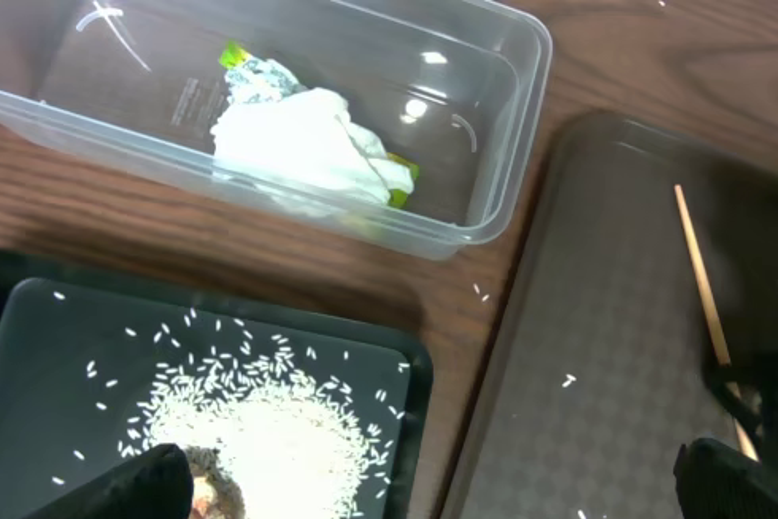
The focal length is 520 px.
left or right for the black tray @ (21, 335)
Left
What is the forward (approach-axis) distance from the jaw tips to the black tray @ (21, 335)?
0.192 metres
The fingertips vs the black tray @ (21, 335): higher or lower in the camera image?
Lower
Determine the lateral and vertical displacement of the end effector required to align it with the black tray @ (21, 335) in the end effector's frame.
0.249 metres to the left / 0.090 metres down
